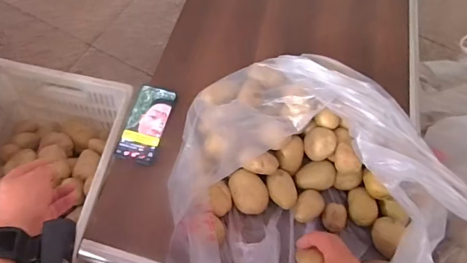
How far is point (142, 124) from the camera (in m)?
0.73
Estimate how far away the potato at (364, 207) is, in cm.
66.3
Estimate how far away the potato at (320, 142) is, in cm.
67.3
